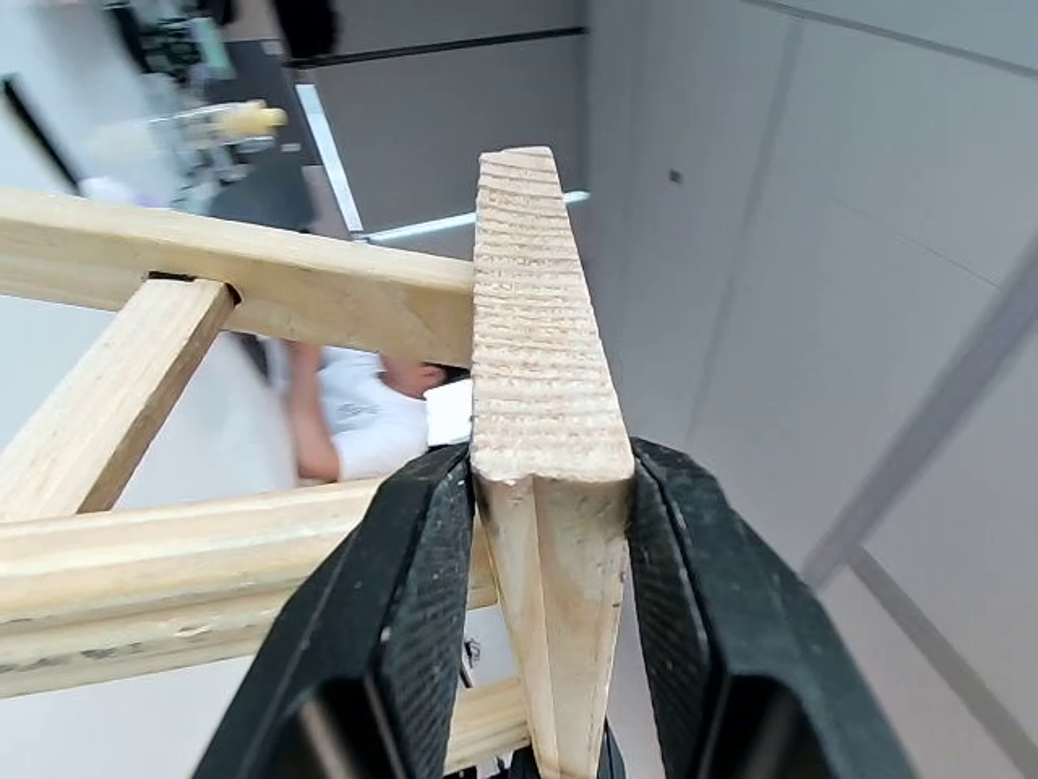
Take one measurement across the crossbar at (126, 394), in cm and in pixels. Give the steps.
True size ~ 7.5 cm
Opposite edges: (21, 520), (220, 284)
Size in the image = sqrt((220 - 21)**2 + (520 - 284)**2) = 309 px
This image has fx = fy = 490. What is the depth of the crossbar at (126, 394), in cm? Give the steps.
Depth = focal length * true size / size in the image = 490 * 7.5 / 309 = 11.9 cm
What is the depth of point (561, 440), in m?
0.089
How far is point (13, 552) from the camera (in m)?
0.085
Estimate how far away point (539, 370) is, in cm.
10.0
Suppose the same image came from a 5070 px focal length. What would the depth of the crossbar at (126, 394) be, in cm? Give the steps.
Depth = focal length * true size / size in the image = 5070 * 7.5 / 309 = 123.1 cm
